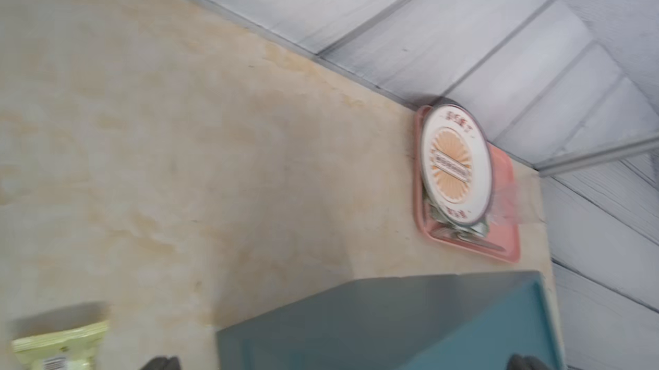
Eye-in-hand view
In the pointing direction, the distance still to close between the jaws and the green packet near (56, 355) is 0.102 meters.
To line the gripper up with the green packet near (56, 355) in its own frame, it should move 0.196 meters left and 0.137 meters down.
